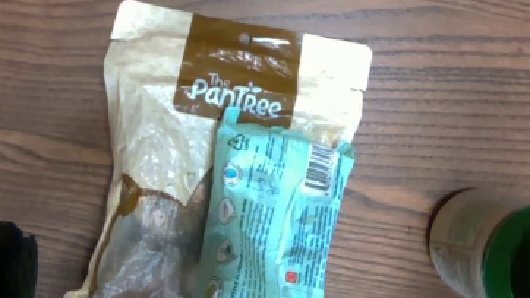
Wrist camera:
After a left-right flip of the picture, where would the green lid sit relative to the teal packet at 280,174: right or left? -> left
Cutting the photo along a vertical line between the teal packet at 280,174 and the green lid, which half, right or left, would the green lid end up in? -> right
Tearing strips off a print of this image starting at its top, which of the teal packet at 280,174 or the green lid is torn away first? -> the teal packet
